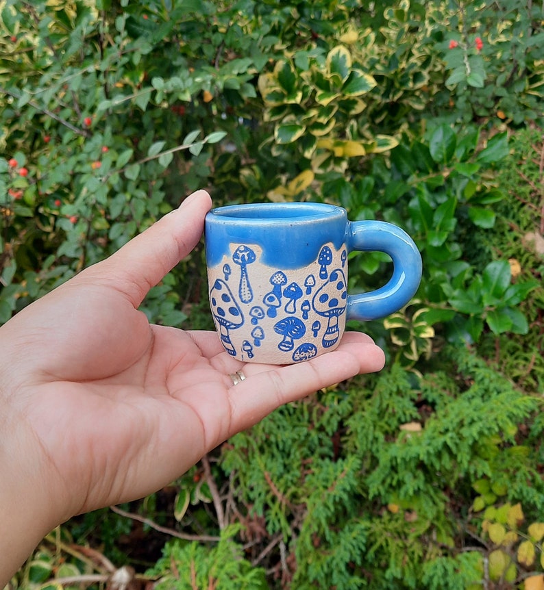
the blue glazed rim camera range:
36.4 cm
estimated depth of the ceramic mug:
32.8 cm
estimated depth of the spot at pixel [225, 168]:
46.4 cm
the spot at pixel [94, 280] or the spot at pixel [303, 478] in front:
the spot at pixel [94, 280]
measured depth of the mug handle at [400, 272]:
35.0 cm
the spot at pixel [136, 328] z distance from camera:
34.5 cm
